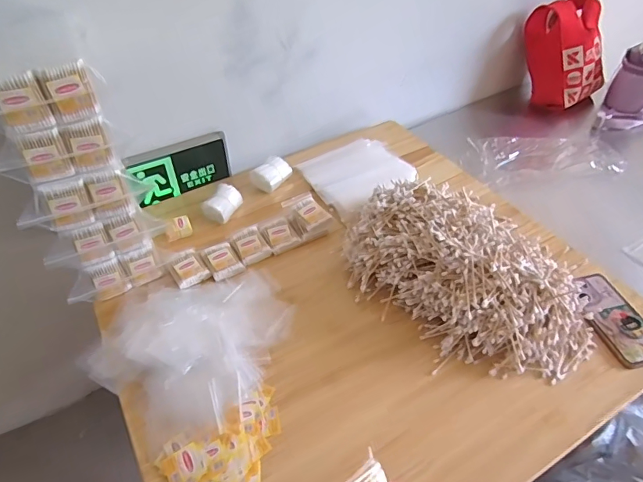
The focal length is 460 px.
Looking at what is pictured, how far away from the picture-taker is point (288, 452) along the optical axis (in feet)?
1.916

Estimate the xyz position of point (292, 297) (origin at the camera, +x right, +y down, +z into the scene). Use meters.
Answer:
(-0.048, 0.092, 0.738)

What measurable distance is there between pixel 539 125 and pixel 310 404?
45.07 inches

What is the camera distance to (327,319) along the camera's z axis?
2.325 ft

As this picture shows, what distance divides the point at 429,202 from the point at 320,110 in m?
0.439

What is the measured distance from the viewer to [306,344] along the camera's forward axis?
0.685 m

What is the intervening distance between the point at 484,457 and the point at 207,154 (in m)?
0.733

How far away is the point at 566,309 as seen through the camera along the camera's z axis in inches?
24.86

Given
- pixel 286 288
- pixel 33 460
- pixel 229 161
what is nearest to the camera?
pixel 286 288

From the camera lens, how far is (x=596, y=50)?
47.55 inches

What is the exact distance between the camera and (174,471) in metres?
0.560

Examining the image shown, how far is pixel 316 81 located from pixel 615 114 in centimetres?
88.5

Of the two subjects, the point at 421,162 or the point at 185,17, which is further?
the point at 421,162

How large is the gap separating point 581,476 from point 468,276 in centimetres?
55.2

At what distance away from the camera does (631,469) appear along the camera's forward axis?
85.9 cm

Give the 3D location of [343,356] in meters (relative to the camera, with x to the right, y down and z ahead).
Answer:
(0.033, 0.170, 0.671)

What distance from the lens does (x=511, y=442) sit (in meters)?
0.585

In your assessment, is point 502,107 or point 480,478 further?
point 502,107

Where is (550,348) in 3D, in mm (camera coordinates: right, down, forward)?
(320, 151, 636)

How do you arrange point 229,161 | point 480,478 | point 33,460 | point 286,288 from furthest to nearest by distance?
point 33,460 > point 229,161 > point 286,288 > point 480,478

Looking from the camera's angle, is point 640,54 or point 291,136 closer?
point 291,136

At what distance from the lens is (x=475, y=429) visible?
60.0 cm

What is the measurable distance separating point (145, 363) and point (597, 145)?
1.134 m
